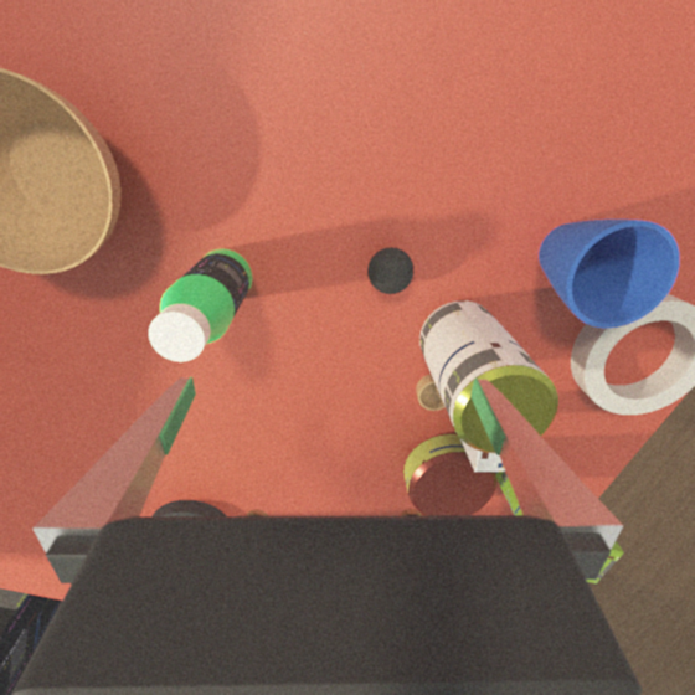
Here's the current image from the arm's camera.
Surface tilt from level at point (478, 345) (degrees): 90°
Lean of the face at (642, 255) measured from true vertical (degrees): 10°
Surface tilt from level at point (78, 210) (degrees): 0°
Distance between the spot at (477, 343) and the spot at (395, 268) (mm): 79mm
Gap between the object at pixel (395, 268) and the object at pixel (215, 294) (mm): 92mm
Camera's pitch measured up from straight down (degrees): 26°
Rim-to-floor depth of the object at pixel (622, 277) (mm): 71mm
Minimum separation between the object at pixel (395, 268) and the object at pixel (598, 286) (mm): 97mm
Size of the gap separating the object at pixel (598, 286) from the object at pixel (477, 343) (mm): 40mm
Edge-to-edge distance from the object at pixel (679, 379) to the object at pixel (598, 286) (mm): 38mm
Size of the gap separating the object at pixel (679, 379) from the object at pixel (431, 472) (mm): 106mm
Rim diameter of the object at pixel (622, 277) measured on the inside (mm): 65mm
